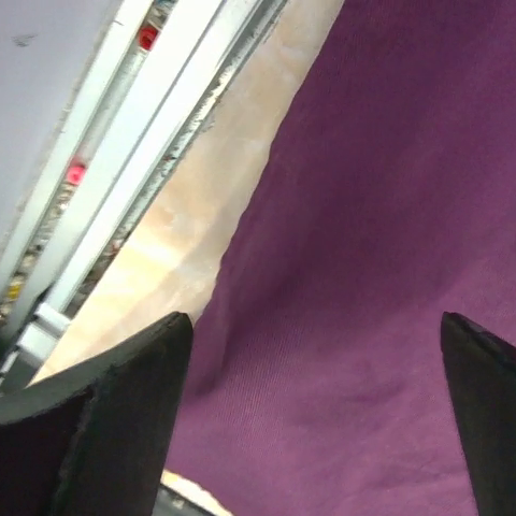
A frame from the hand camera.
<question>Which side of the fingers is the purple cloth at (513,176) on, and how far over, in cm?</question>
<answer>5.9 cm right to line up with the purple cloth at (513,176).</answer>
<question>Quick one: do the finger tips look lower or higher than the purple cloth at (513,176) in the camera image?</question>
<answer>In the camera image, the finger tips appear lower than the purple cloth at (513,176).</answer>
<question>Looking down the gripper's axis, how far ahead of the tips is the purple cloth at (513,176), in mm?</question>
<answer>About 26 mm along the axis.</answer>
